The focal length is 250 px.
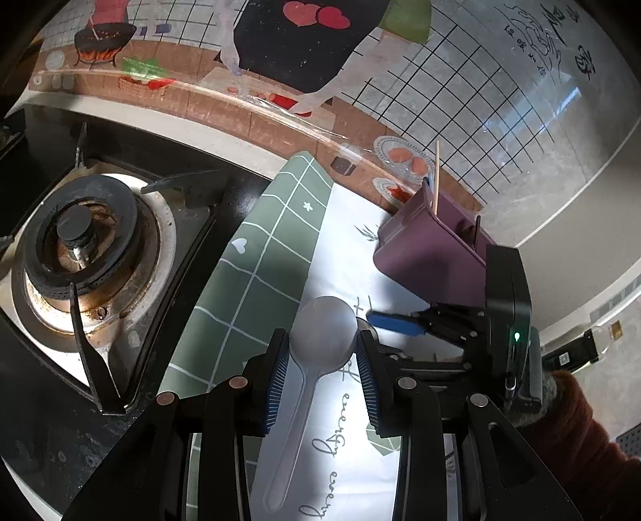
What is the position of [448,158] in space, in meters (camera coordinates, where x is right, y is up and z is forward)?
(0.190, 0.169, 0.306)

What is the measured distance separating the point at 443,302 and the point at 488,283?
21.1 centimetres

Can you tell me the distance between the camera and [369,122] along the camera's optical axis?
28.8 centimetres

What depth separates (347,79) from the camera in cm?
24.5

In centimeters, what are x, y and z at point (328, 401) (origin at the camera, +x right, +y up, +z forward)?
(0.6, -10.9, 18.6)

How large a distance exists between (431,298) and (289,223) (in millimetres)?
211

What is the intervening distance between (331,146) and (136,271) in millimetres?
290

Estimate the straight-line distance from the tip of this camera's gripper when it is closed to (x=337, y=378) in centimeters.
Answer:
9.4

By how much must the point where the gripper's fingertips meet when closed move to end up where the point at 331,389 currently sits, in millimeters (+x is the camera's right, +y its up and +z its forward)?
(9, -67, 63)

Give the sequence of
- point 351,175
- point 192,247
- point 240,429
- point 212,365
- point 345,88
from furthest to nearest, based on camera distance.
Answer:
point 351,175 > point 345,88 > point 192,247 > point 212,365 > point 240,429

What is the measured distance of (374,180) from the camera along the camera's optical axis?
348 mm

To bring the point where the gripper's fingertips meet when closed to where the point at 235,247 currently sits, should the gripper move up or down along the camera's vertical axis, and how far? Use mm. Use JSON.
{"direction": "up", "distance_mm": 55}

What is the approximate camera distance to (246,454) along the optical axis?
5.14 inches

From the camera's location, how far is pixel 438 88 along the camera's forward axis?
22.9 centimetres

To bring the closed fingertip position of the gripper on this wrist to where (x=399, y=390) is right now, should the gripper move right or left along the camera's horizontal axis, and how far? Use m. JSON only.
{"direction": "right", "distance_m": 0.027}

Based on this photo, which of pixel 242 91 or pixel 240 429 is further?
pixel 242 91

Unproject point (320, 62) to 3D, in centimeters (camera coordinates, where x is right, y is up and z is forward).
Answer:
(-0.2, 26.4, 22.9)

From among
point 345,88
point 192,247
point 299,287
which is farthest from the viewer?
point 345,88

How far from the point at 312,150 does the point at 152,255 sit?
10.07 inches

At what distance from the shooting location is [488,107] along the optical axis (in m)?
0.225

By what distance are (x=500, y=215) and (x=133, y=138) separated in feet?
1.960

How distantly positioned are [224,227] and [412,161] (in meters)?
0.280

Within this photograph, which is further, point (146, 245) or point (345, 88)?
point (345, 88)

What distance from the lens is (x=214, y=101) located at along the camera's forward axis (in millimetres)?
268

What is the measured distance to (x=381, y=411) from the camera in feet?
0.226

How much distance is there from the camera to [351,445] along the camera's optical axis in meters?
0.171
